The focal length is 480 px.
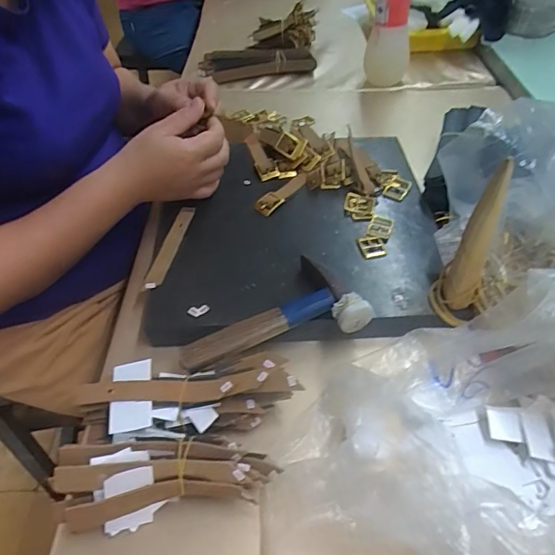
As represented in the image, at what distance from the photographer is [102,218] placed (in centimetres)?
49.0

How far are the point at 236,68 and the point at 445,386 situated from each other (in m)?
0.615

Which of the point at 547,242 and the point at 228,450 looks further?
the point at 547,242

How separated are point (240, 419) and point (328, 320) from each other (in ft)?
0.384

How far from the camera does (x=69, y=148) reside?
1.550ft

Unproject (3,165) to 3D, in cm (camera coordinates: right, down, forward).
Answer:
(-25.0, -10.2, 43.9)

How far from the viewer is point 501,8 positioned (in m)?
0.836

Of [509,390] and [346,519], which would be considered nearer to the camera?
[346,519]

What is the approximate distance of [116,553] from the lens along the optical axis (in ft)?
1.065

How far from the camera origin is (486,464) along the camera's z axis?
14.00 inches

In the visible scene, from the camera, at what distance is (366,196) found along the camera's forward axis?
1.762 feet

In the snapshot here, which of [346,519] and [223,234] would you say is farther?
[223,234]

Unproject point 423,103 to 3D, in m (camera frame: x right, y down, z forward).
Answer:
(0.227, -0.269, 0.744)

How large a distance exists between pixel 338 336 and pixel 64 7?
1.562 feet

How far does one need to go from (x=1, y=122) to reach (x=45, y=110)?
3.8 cm

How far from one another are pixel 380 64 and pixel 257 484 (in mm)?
651

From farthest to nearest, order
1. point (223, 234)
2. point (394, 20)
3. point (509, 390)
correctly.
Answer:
point (394, 20) → point (223, 234) → point (509, 390)

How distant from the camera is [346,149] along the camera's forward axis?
588 mm

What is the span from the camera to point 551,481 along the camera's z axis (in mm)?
345

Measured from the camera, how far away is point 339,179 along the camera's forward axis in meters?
0.552

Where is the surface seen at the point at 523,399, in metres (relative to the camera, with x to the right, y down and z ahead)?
(0.198, 0.098, 0.385)

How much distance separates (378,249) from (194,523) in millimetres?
300

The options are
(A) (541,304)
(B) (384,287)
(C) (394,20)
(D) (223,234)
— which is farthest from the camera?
(C) (394,20)
